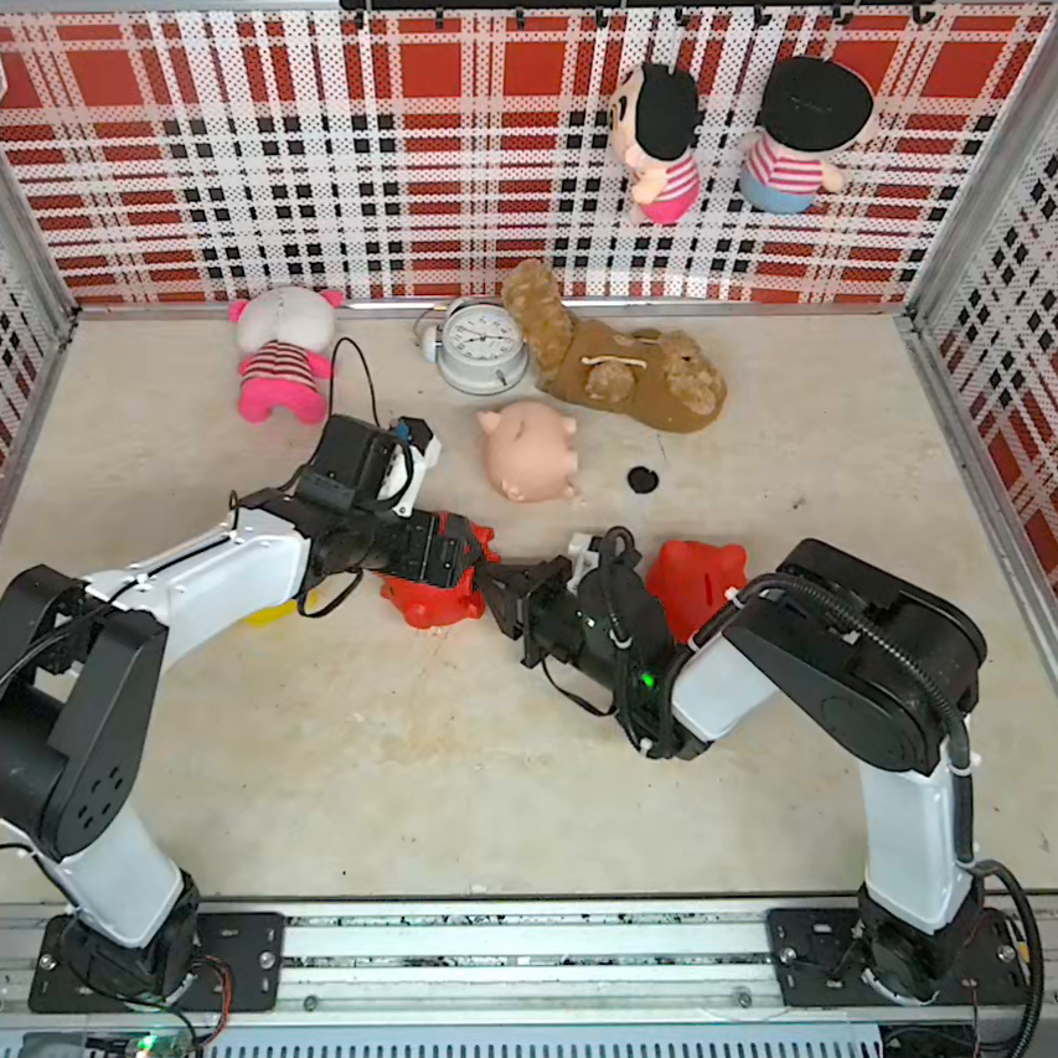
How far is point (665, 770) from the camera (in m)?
0.849
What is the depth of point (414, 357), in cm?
117.2
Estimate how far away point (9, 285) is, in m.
1.156
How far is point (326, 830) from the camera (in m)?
0.823
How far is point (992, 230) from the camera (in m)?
1.126
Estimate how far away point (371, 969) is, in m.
0.764
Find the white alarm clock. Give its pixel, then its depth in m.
(475, 346), 1.142 m
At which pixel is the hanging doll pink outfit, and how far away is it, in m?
(657, 111), 0.954 m
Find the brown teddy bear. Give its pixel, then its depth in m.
(651, 377), 1.041 m
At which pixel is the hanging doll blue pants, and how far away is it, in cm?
(811, 108), 94.0 cm
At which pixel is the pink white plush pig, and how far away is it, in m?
(283, 367), 1.078 m
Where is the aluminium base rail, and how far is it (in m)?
(367, 985), 0.746 m
